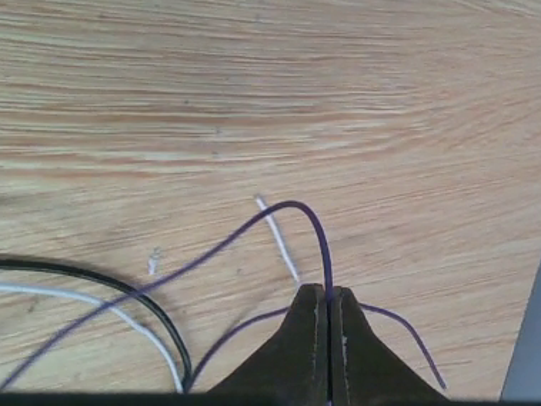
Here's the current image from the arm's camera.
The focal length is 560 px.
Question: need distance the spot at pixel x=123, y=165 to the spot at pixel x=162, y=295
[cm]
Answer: 5 centimetres

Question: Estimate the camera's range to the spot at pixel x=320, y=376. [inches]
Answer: 4 inches

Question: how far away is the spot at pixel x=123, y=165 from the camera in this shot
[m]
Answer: 0.17 metres

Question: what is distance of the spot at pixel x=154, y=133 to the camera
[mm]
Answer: 170 millimetres

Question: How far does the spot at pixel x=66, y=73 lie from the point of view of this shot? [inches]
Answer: 6 inches

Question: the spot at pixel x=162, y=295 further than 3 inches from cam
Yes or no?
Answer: yes

